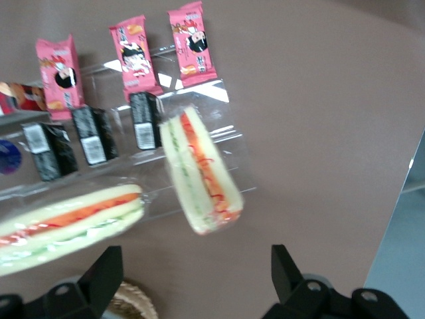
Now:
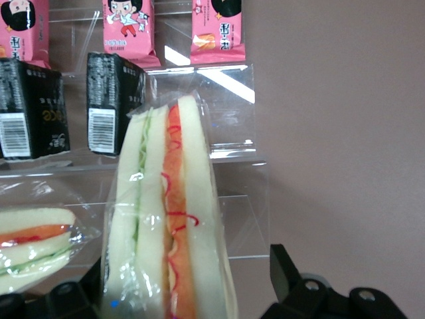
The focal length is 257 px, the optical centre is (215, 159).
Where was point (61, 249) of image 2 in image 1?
[138, 207]
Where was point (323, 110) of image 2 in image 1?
[276, 97]
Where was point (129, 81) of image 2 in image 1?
[153, 105]
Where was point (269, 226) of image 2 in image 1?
[258, 185]
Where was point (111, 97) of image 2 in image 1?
[146, 116]
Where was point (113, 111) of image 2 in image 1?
[149, 123]
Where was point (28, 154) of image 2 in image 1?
[104, 159]
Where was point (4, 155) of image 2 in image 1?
[90, 163]
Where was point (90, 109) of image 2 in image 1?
[135, 125]
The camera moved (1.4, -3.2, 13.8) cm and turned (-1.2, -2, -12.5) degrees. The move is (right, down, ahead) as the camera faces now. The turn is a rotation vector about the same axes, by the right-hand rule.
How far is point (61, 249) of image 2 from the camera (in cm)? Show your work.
In image 1: (138, 207)
Lens distortion: small
Without the rotation = (138, 207) rotated by (1.2, 2, 12.5) degrees = (140, 184)
Shift in x = 140 − 61 = 79 px
Pixels from centre = 140 − 215 = -75 px
Depth = (focal length × move right − pixels from centre × move ahead) / shift = (257 × 1.4 − (-75) × 13.8) / 79 = (359.8 − (-1035)) / 79 = 1394.8 / 79 = 17.7 cm
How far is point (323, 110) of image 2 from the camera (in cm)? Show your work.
In image 1: (276, 97)
Lens distortion: small
Without the rotation = (276, 97) rotated by (1.2, 2, 12.5) degrees = (299, 107)
Shift in x = 299 − 323 = -24 px
Pixels from centre = 299 − 215 = 84 px
Depth = (focal length × move right − pixels from centre × move ahead) / shift = (257 × 1.4 − 84 × 13.8) / (-24) = (359.8 − 1159.2) / (-24) = -799.4 / (-24) = 33.3 cm
